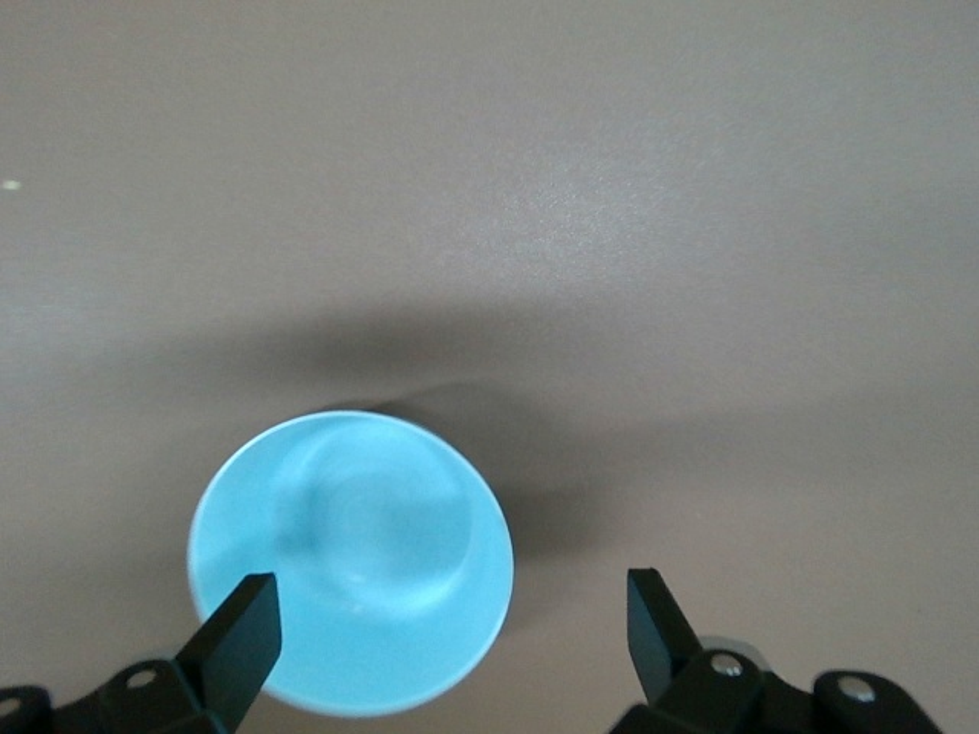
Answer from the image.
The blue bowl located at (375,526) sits 0.11 metres from the gripper's fingertips.
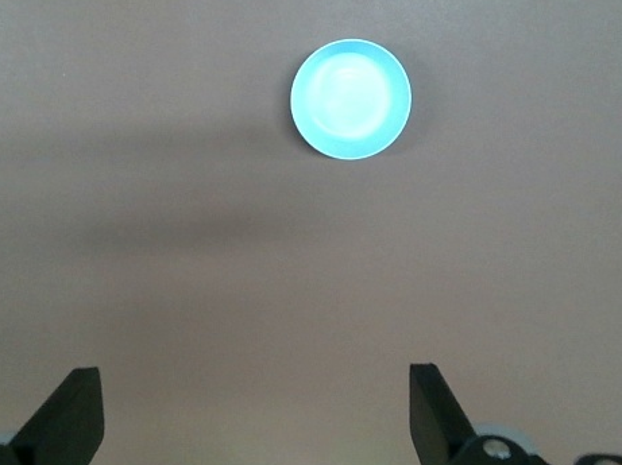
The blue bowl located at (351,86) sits 0.43 metres from the gripper's fingertips.
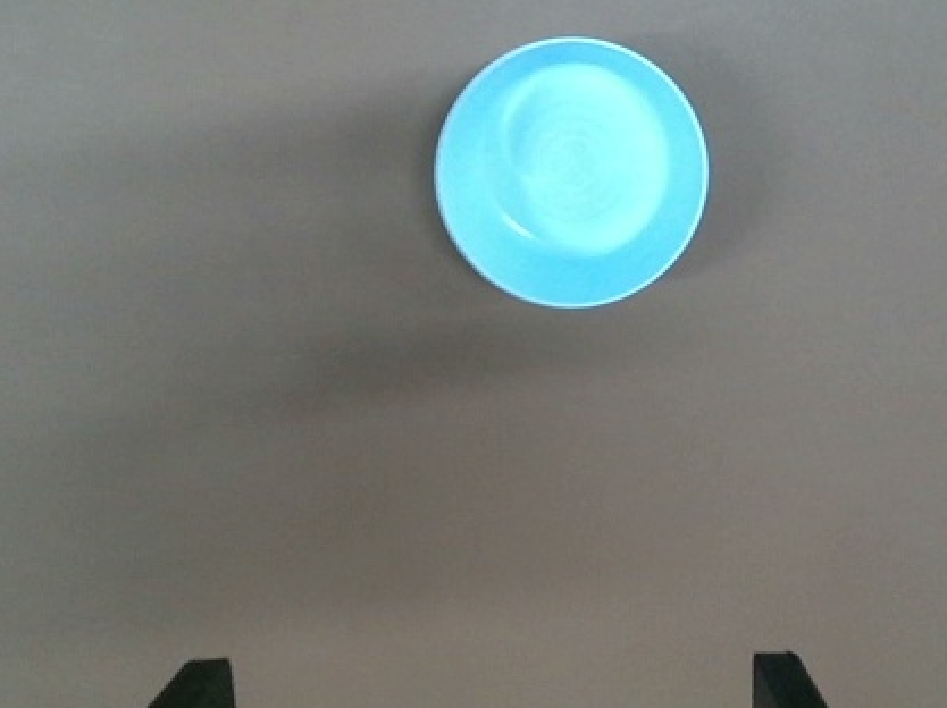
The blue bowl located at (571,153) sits 0.30 metres from the gripper's fingertips.
